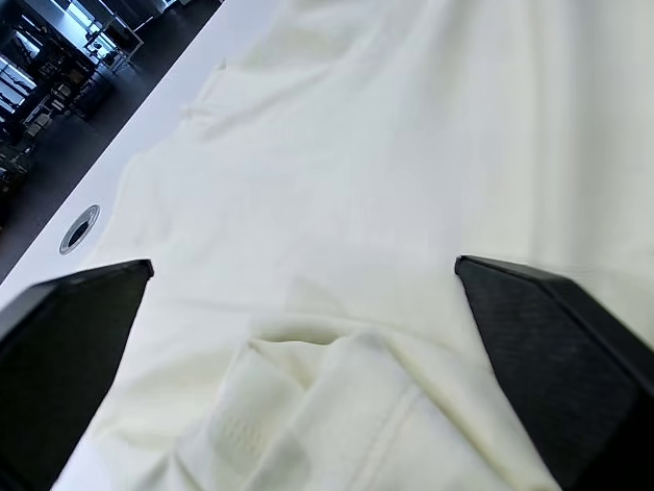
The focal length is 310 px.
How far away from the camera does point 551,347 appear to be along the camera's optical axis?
0.060 meters

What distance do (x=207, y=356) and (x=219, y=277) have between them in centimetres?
4.5

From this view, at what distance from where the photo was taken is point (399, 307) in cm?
10.5

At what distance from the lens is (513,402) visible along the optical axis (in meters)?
0.071

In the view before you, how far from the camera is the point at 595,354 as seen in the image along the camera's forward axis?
0.168 feet

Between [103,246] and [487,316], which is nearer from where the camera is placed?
[487,316]

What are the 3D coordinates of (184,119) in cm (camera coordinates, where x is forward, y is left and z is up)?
(33.5, 14.8, 13.1)

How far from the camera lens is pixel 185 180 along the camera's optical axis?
265 mm

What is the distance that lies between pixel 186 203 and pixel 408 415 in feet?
0.731

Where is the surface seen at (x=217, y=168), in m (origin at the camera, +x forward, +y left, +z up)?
(0.247, 0.085, 0.060)

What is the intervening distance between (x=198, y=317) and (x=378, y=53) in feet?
0.627

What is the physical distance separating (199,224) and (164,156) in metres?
0.141

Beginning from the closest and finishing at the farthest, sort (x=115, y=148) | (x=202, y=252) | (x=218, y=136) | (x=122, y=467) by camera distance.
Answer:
(x=122, y=467), (x=202, y=252), (x=218, y=136), (x=115, y=148)

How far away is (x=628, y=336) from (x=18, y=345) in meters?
0.101

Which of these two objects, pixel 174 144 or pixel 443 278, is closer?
pixel 443 278

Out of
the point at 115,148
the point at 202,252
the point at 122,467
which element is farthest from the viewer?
the point at 115,148

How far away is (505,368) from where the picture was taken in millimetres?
75

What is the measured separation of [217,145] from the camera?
0.268 metres

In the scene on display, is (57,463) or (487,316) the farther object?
(487,316)

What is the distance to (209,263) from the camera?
188mm

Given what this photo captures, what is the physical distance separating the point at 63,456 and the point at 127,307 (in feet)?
0.121

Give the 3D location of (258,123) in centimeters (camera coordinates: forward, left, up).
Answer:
(24.9, 5.3, 9.4)

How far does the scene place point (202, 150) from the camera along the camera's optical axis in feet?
0.907
